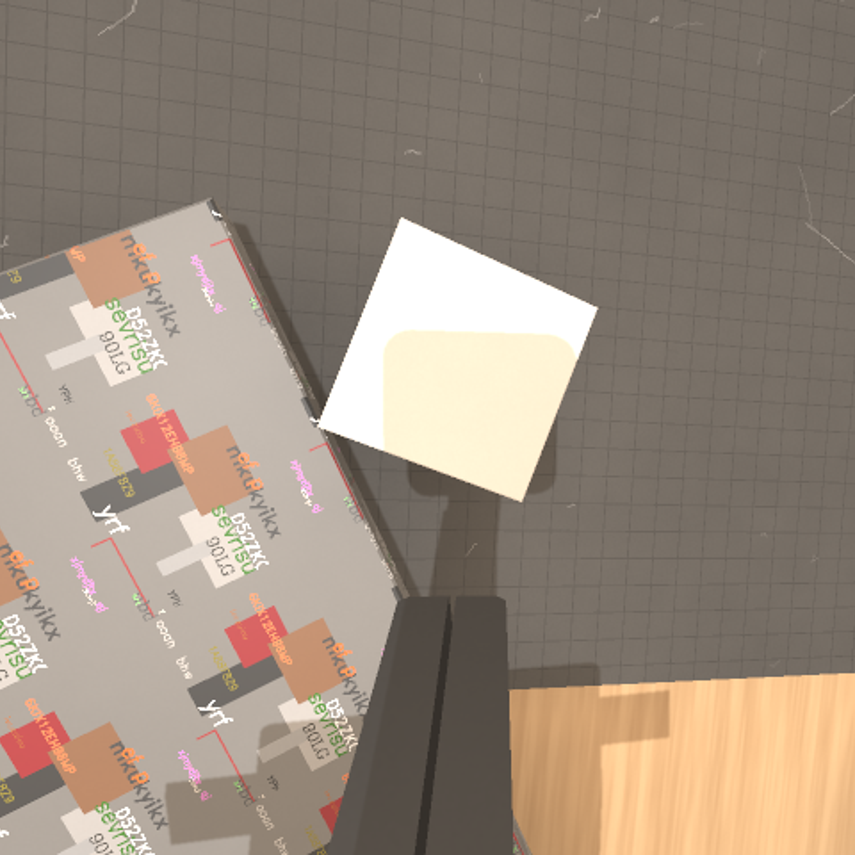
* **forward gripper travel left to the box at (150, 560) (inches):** 1.9
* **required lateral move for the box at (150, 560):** left
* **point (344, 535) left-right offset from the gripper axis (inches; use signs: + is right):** -1.4
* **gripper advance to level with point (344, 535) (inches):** 2.4
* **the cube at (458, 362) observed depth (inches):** 5.9
